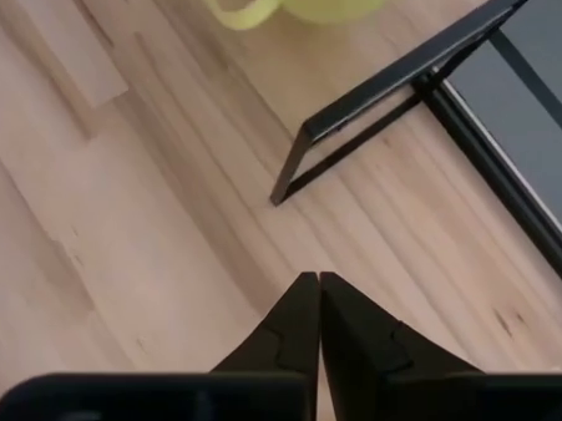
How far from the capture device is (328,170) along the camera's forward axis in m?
0.417

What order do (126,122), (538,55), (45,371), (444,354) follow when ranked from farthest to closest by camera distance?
1. (538,55)
2. (126,122)
3. (45,371)
4. (444,354)

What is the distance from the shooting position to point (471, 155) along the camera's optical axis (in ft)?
1.415

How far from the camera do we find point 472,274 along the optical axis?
0.418 metres

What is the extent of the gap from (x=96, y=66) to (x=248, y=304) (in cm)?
28.2

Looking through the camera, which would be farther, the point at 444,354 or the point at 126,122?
the point at 126,122

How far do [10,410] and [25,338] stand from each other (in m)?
0.376

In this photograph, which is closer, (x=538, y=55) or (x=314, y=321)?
(x=314, y=321)

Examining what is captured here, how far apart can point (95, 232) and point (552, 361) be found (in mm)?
476

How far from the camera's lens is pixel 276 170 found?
410mm

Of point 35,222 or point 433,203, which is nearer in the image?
point 35,222

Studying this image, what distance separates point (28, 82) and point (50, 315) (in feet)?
0.742

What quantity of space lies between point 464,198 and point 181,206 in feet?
0.968

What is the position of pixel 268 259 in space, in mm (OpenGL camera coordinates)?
(-12, -47, -388)

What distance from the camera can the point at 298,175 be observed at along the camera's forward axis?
41.1cm

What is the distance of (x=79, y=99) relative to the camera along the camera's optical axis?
0.400 meters

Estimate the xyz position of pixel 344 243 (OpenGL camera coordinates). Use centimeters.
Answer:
(6.3, -3.3, -40.2)

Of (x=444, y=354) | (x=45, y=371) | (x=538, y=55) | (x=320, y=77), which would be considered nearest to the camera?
(x=444, y=354)

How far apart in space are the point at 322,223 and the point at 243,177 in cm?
9.0

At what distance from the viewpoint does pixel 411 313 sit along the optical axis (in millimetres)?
399

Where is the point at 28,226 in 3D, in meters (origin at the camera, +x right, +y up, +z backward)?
(-0.229, -0.014, -0.366)

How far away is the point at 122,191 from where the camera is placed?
384mm

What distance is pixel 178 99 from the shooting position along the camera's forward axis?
414 mm
